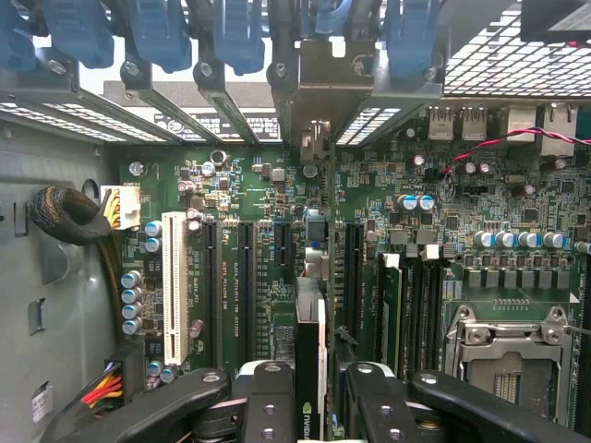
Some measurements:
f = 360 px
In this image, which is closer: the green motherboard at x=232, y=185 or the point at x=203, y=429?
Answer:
point at x=203, y=429
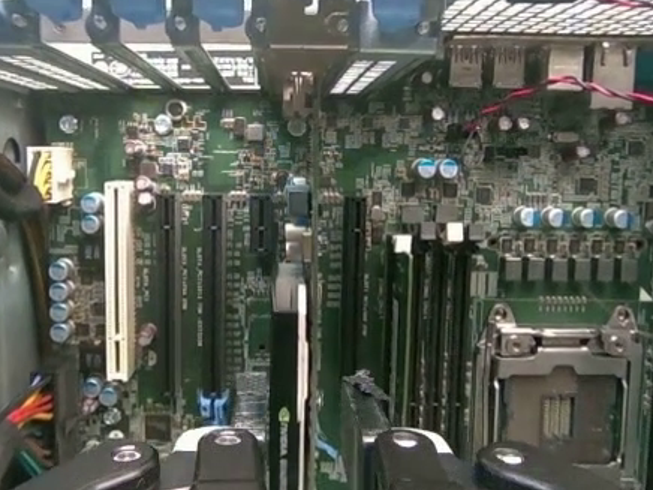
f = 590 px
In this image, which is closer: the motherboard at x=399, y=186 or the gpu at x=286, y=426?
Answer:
gpu
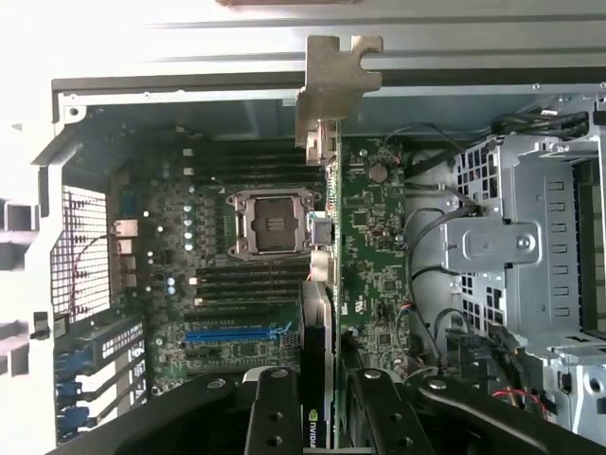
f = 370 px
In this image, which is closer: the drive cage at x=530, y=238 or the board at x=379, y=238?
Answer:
drive cage
